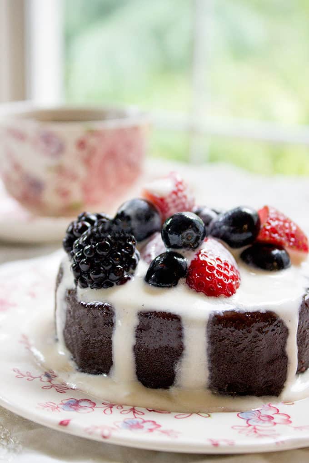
1. Does the strawberry @ (213, 271) surpass 3.8 centimetres in width? Yes or no?
no
2. How far into the scene is the dark blue blueberry @ (236, 227), counting from the camera (cm)? Number only.
29.2
3. I need the width of the dark blue blueberry @ (236, 227). Answer in cm. Number only.
1.7
4. How far should the jaws open to grab the blackberry @ (104, 255) (cm)? Number only.
2.0
